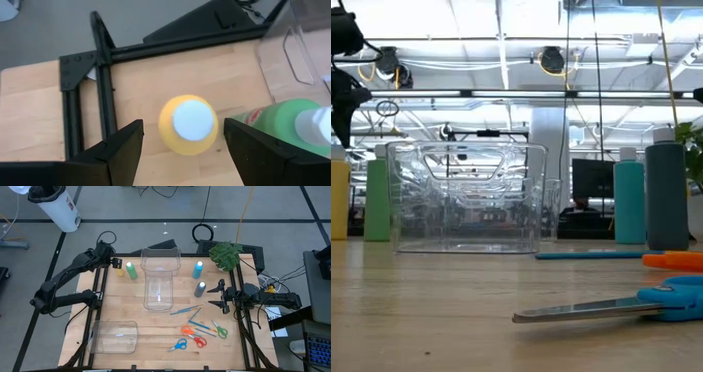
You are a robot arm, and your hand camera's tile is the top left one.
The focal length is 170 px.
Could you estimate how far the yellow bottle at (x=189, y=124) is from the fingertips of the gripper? 7 mm
